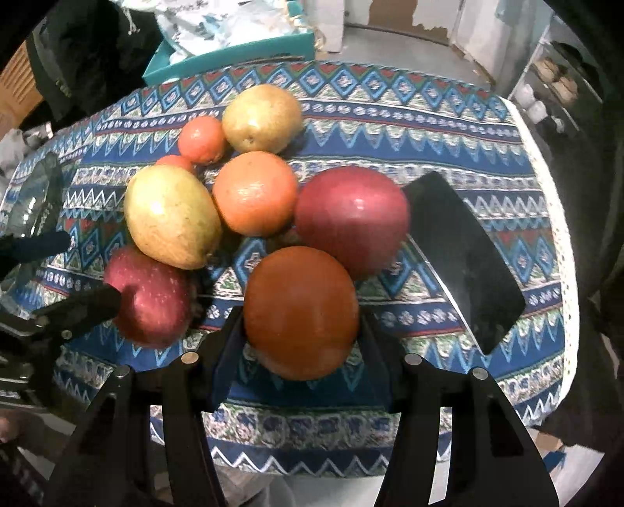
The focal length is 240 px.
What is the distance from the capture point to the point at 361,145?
211 mm

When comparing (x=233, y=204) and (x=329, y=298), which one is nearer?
(x=329, y=298)

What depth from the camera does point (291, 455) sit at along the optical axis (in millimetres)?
110

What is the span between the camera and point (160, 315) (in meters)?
0.12

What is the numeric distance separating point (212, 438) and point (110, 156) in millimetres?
307

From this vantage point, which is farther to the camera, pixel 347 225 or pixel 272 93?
pixel 272 93

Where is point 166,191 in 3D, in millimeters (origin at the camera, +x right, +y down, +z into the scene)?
(-75, -34, 116)

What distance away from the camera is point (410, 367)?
2.66 inches

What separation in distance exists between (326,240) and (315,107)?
0.17 meters

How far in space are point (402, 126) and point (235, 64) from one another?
0.35 metres

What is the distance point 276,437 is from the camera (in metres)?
0.12

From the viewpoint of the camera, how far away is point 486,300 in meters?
0.15

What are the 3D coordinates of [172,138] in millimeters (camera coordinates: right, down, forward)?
(-146, -128, 220)

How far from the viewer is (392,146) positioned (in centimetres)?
20.9

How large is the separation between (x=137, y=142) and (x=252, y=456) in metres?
0.33

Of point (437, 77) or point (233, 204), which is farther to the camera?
point (437, 77)

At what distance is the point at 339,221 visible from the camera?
0.415 feet

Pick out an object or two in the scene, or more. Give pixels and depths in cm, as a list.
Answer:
- tabletop (390, 117): 21.6 cm
